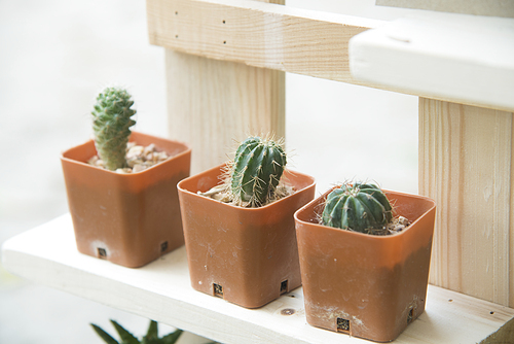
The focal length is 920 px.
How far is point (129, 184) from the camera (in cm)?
62.4
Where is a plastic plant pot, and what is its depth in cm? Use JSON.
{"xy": [242, 241], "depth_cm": 56.8}
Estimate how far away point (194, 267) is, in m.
0.60
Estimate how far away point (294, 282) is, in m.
0.61
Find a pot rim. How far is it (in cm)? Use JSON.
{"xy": [359, 233], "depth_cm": 52.4}
